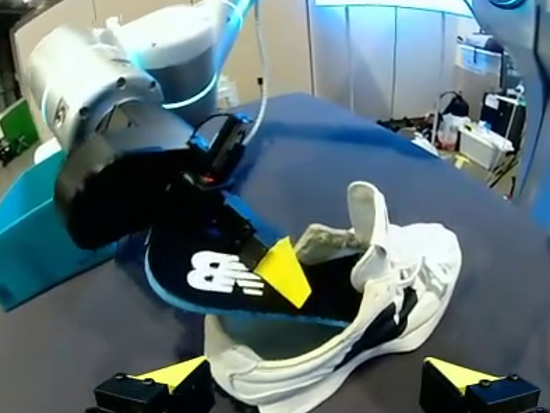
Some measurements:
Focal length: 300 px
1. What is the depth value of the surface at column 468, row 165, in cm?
Maybe 202.7 centimeters.
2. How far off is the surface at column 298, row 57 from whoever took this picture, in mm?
It's roughly 2056 millimeters from the lens.
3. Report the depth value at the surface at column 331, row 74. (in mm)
Around 2188 millimeters.
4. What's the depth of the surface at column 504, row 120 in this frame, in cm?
Around 184.9 centimeters.
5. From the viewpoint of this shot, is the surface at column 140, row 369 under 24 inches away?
yes
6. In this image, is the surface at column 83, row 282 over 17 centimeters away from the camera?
yes
